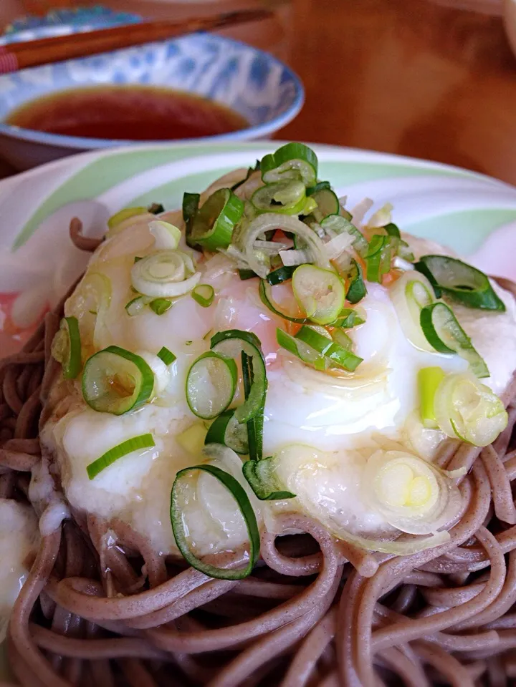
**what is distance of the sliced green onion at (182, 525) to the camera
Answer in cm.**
13.6

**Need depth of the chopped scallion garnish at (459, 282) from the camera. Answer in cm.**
17.0

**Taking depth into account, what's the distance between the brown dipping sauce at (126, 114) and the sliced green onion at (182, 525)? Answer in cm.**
17.0

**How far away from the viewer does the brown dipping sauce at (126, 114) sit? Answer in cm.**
26.6

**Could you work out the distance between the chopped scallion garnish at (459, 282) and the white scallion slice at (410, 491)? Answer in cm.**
5.2

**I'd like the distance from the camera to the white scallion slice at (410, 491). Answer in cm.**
13.8

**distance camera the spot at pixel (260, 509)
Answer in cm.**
13.9

